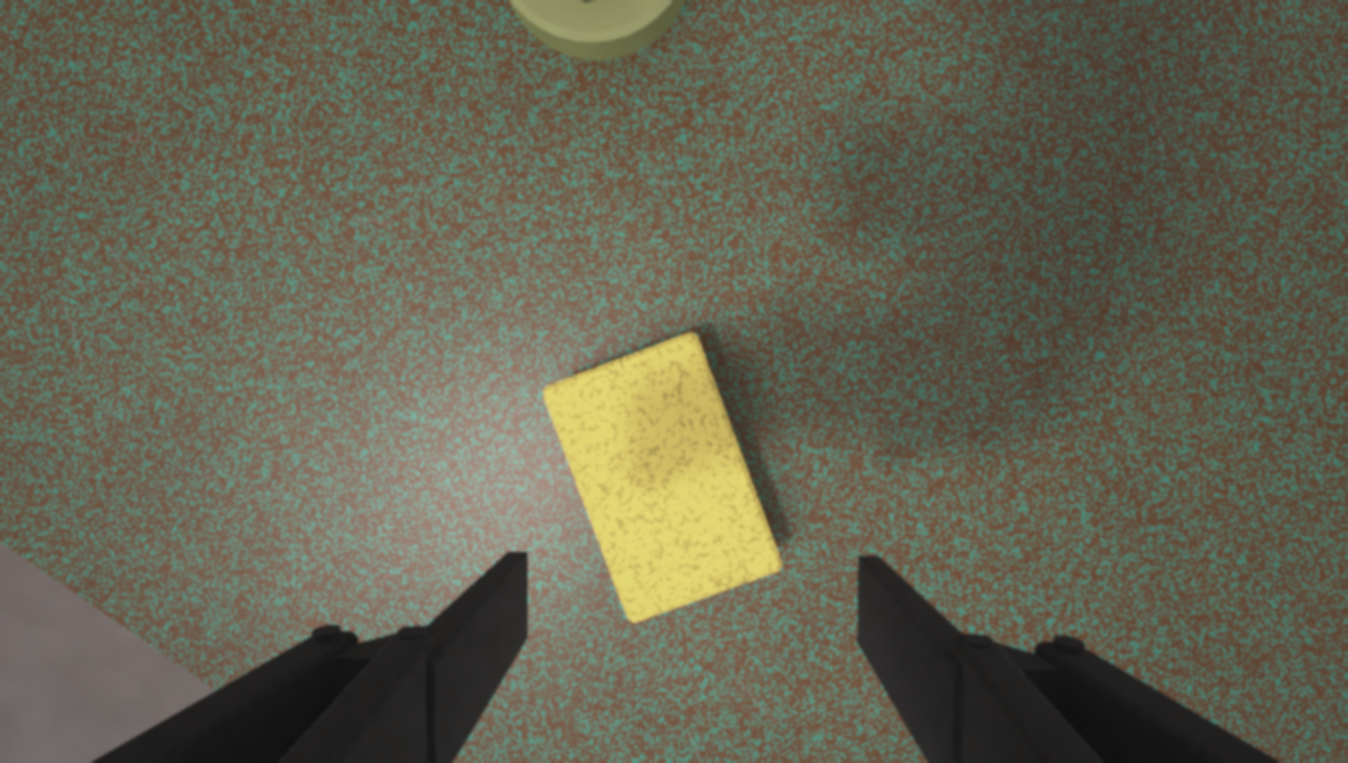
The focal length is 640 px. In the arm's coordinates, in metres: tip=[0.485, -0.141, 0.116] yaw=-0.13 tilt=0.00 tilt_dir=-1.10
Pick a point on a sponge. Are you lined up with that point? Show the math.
Sponge: at (662, 477)
Where the gripper would land: (691, 504)
Gap right in the image ~ -0.013 m
Gap up in the image ~ 0.011 m
Image right, in the arm's axes = (cos(yaw), sin(yaw)) = (cos(-0.13), sin(-0.13)) = (0.992, -0.130)
Image up, in the arm's axes = (-sin(yaw), cos(yaw)) = (0.130, 0.992)
Move = gap right * image right + gap up * image up = -0.013 * (0.992, -0.130) + 0.011 * (0.130, 0.992) = (-0.011, 0.013) m
Goal = tip + move = (0.485, -0.141) + (-0.011, 0.013) = (0.474, -0.128) m
Length of the move = sqrt((-0.011)**2 + 0.013**2) = 0.017 m
Lined up (within 0.02 m)? 0.017 < 0.02, so yes
